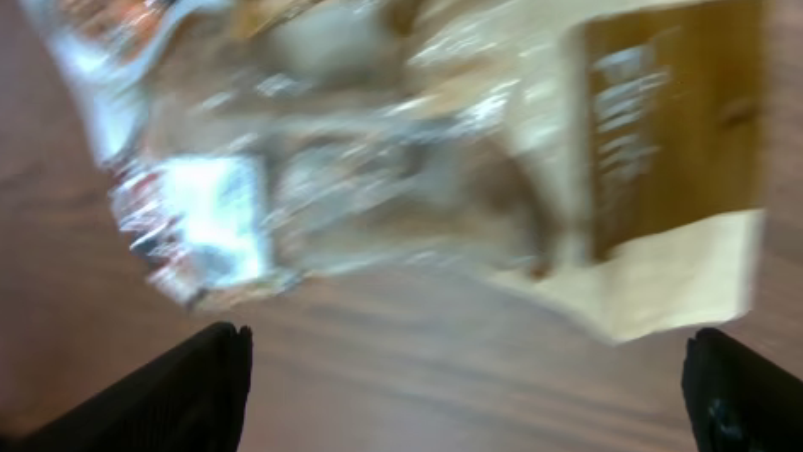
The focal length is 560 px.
How far is it from the fingertips to the wrapper at pixel (473,108)?
A. 218 mm B. 362 mm C. 79 mm D. 131 mm
C
